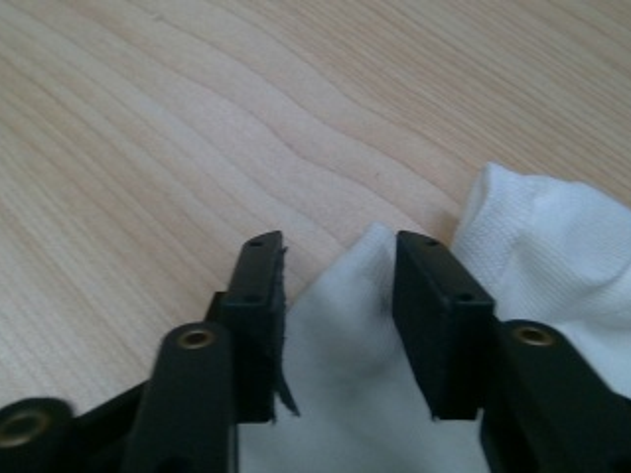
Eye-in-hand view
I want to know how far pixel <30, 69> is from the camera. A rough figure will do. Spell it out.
thirteen centimetres
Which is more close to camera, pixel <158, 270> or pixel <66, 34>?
pixel <158, 270>
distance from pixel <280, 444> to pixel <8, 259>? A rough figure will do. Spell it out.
eight centimetres
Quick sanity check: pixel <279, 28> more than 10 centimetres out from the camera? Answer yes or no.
yes
